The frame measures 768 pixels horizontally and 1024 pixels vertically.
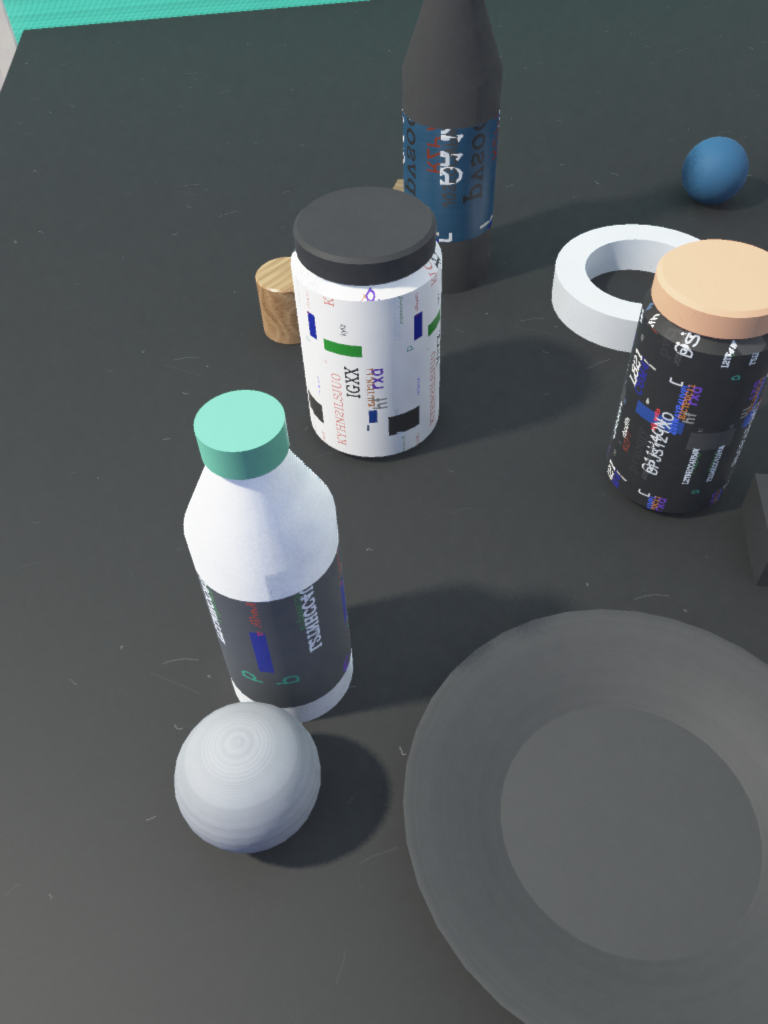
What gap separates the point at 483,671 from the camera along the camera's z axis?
0.374m

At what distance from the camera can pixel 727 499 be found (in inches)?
18.14

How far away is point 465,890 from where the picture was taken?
31.8cm

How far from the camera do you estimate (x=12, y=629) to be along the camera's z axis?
0.420 m

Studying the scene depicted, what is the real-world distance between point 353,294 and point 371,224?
37 millimetres

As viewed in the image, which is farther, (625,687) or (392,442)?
(392,442)

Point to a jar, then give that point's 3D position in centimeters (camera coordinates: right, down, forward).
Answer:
[369, 318], at (-0.7, -9.3, 41.2)

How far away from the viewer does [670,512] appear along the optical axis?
0.448 metres

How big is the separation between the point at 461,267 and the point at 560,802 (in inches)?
14.43

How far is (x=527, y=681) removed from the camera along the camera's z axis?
14.87 inches

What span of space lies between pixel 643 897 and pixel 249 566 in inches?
7.68

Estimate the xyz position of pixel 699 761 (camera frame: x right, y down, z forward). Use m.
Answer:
(0.133, 0.105, 0.359)

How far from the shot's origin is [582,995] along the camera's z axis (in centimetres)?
29.5

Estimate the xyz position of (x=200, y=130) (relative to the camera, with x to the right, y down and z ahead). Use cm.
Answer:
(-16.6, -34.5, 77.4)

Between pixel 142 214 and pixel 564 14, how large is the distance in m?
0.555

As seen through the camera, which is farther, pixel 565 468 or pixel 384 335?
pixel 565 468

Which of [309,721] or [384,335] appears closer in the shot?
[309,721]

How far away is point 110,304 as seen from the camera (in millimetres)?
599
